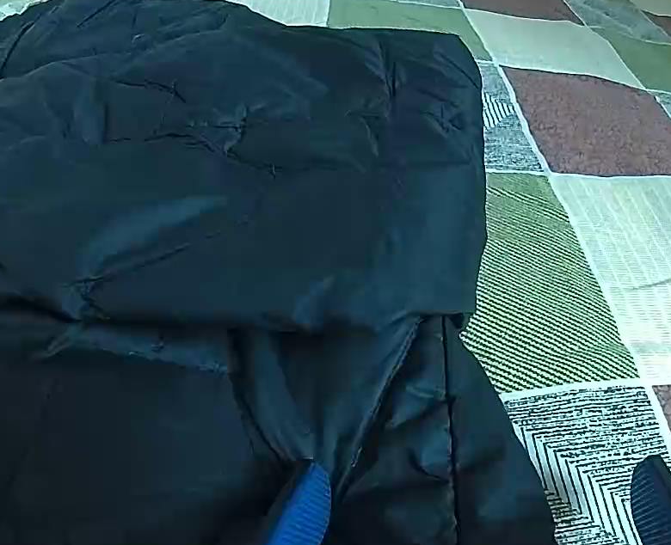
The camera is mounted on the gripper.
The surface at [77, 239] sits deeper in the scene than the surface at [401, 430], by 2.2 cm.
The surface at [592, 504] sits 11.3 cm from the camera.
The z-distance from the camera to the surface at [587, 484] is 11.7 cm.
